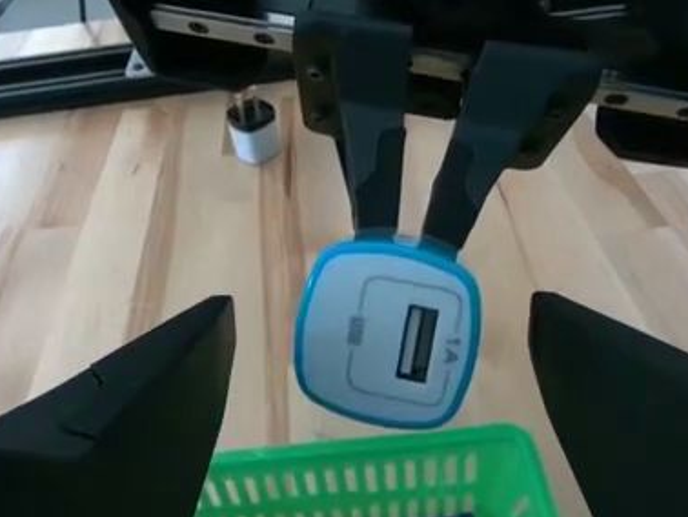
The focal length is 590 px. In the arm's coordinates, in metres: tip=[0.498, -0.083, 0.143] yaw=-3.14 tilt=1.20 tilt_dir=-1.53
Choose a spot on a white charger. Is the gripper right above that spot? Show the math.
White charger: at (388, 315)
Where the gripper would land: (385, 315)
Gap right in the picture ≈ 0.000 m
Gap up in the picture ≈ -0.011 m
Picture right, in the arm's axes = (cos(yaw), sin(yaw)) = (cos(-3.14), sin(-3.14)) = (-1.000, -0.002)
Picture up, in the arm's axes = (-sin(yaw), cos(yaw)) = (0.002, -1.000)
Move = gap right × picture right + gap up × picture up = 0.000 × (-1.000, -0.002) + (-0.011) × (0.002, -1.000) = (0.000, 0.011) m
Target = tip + move = (0.498, -0.083) + (0.000, 0.011) = (0.498, -0.072) m
Distance to move = √(0.000² + 0.011²) = 0.011 m
Lined up (within 0.02 m)? 0.011 < 0.02, so yes
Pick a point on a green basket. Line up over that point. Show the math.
Green basket: at (344, 486)
Where the gripper would land: (385, 315)
Gap right in the picture ≈ -0.018 m
Gap up in the picture ≈ 0.022 m (measured in the arm's xy plane; from this camera angle, the point appears below the landing spot)
Picture right, in the arm's axes = (cos(yaw), sin(yaw)) = (cos(-3.14), sin(-3.14)) = (-1.000, -0.002)
Picture up, in the arm's axes = (-sin(yaw), cos(yaw)) = (0.002, -1.000)
Move = gap right × picture right + gap up × picture up = -0.018 × (-1.000, -0.002) + 0.022 × (0.002, -1.000) = (0.018, -0.022) m
Target = tip + move = (0.498, -0.083) + (0.018, -0.022) = (0.516, -0.105) m
Distance to move = √(0.018² + (-0.022)²) = 0.028 m
Lined up before the move (within 0.02 m)? 0.028 ≥ 0.02, so no
